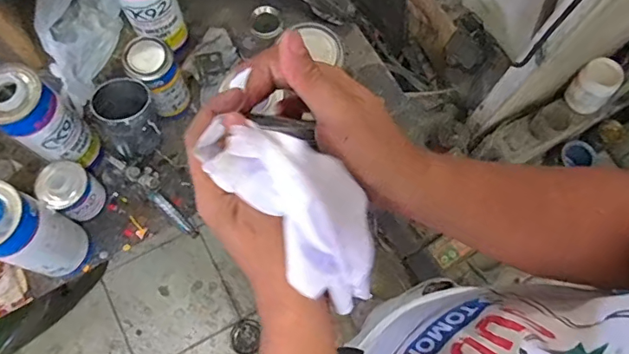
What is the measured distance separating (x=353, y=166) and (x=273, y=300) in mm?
95

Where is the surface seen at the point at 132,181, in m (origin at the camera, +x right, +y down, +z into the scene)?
(-0.263, 0.007, 0.704)

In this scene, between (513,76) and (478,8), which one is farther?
(478,8)

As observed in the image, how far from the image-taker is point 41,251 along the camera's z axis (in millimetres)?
621

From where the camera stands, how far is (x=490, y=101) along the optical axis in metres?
1.37

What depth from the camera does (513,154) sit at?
4.501 ft

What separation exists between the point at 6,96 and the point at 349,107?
533 millimetres

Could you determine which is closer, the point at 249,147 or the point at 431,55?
the point at 249,147

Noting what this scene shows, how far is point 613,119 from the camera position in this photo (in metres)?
1.54

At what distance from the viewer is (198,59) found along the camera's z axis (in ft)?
2.75

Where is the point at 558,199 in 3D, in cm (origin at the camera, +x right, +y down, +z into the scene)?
(17.4, 1.6, 34.8)

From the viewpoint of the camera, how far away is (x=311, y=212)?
9.79 inches

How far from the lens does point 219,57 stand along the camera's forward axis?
2.767 ft

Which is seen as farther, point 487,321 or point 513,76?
point 513,76

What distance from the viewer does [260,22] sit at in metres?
0.88

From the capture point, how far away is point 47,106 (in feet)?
2.08

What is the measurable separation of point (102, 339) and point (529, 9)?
1568 millimetres

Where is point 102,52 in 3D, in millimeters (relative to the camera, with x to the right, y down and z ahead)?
(-362, -212, 830)

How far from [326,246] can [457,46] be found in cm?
134.8

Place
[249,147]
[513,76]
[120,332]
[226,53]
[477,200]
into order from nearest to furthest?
[249,147]
[477,200]
[226,53]
[513,76]
[120,332]

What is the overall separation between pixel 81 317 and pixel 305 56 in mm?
1357

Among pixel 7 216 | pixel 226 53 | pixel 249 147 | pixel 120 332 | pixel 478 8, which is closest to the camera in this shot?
pixel 249 147

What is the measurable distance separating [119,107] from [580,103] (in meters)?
1.24
